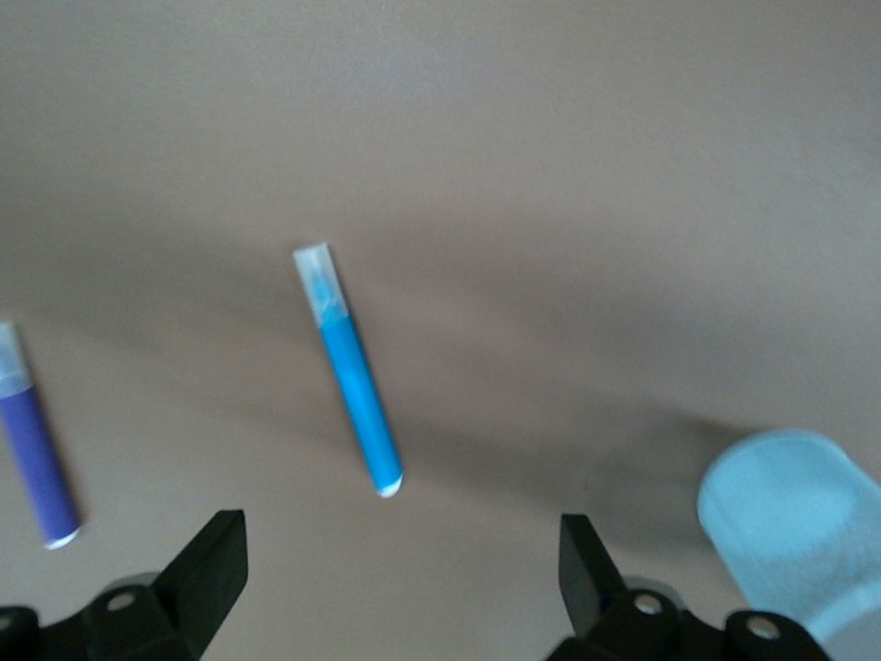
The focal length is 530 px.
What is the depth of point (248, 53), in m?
0.216
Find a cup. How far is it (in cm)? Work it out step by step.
Location: (792, 529)
Edge pixels: (750, 439), (858, 618)
Size in the image = √((858 − 750)² + (618 − 439)²) = 209 px
Real size ≈ 10.7 cm
Distance = focal length × real size ÷ size in the image = 530 × 10.7 ÷ 209 = 27.1 cm
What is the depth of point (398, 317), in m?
0.255
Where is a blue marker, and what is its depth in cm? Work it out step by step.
Location: (351, 373)
Edge pixels: (309, 247), (394, 493)
Size in the image = √((394 − 309)² + (493 − 247)²) = 260 px
Real size ≈ 13.4 cm
Distance = focal length × real size ÷ size in the image = 530 × 13.4 ÷ 260 = 27.3 cm
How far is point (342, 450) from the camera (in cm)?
28.3
